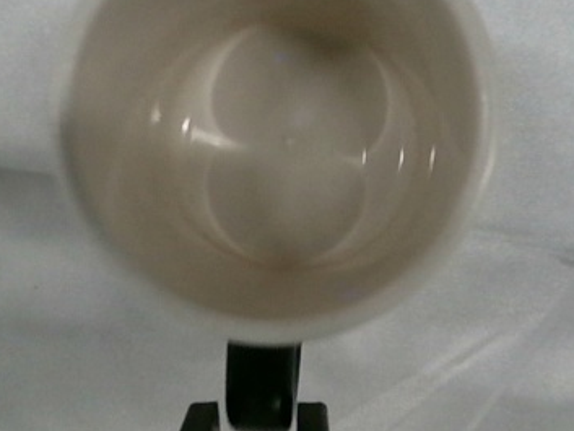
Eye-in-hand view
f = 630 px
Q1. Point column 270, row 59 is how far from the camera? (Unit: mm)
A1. Roughly 196 mm.

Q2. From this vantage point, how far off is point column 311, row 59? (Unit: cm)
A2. The depth is 20 cm.

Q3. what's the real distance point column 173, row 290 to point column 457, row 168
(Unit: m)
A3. Somewhere around 0.10 m.

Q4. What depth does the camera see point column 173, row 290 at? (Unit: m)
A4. The camera is 0.16 m from point column 173, row 290.

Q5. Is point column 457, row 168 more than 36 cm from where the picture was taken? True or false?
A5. false

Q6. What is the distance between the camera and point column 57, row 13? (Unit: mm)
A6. The depth is 229 mm.

